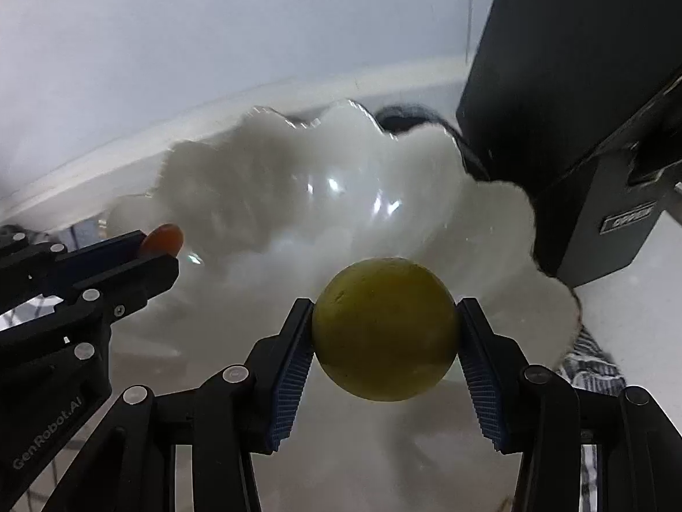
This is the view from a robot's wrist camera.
Q: Jaw opening for the round yellow-green fruit at (385, 320)?
A. 37.4 centimeters
B. 18.2 centimeters
C. 8.9 centimeters
D. 4.3 centimeters
A: D
Q: Find the distance between the round yellow-green fruit at (385, 320) and the camera.
A. 14.3 centimeters
B. 9.3 centimeters
C. 21.9 centimeters
D. 6.1 centimeters
A: B
